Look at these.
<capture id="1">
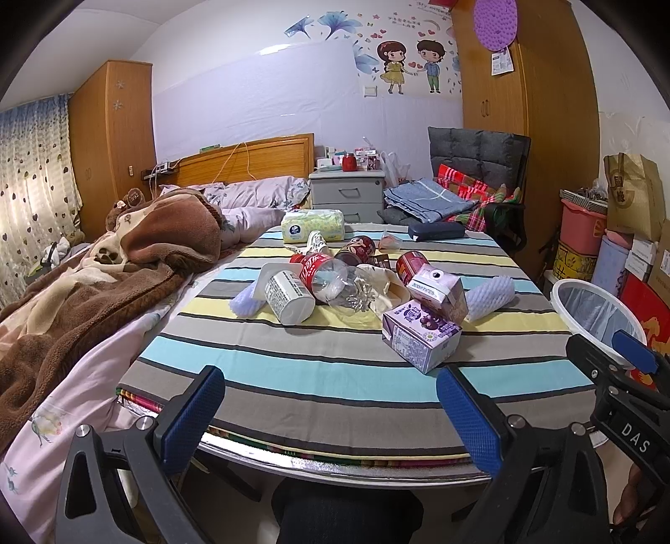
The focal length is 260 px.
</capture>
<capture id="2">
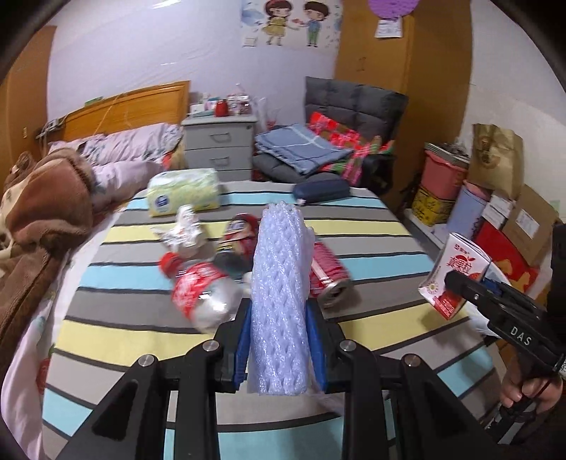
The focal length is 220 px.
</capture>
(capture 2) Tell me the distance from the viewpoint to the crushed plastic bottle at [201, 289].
Maybe 7.0 inches.
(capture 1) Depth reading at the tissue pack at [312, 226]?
Close to 20.8 inches.
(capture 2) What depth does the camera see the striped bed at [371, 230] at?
The depth is 14.8 inches.
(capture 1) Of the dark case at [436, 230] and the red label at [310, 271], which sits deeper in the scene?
The dark case is farther.
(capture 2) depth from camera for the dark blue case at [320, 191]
17.0 inches or so.
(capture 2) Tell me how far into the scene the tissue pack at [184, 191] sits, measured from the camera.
It's roughly 13.2 inches from the lens.
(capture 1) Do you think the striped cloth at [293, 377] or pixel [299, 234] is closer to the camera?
The striped cloth at [293, 377] is closer to the camera.
